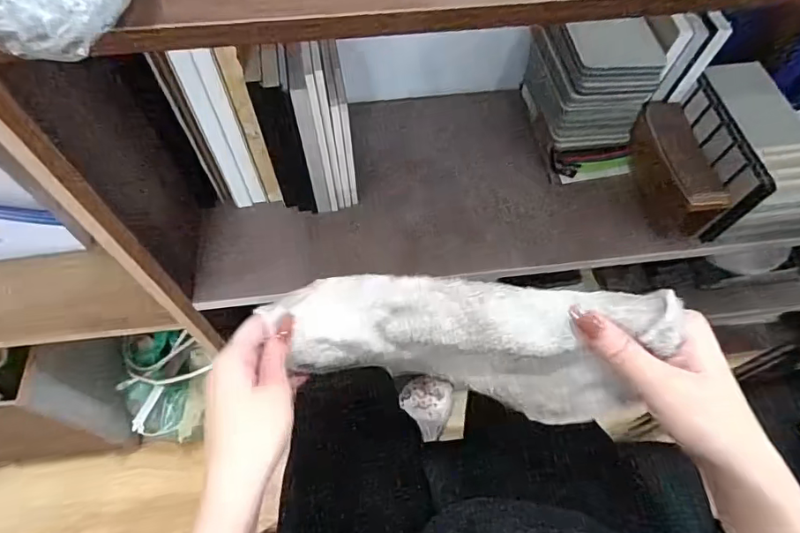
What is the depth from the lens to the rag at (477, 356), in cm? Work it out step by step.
Opposite edges: (262, 309), (683, 334)
Physical size across the view ≈ 29.4 cm
Size in pixels = √((683 - 262)² + (334 - 309)²) = 422 px
Focal length ≈ 510 px
Depth = focal length · physical size / size in pixels = 510 · 29.4 / 422 = 35.5 cm
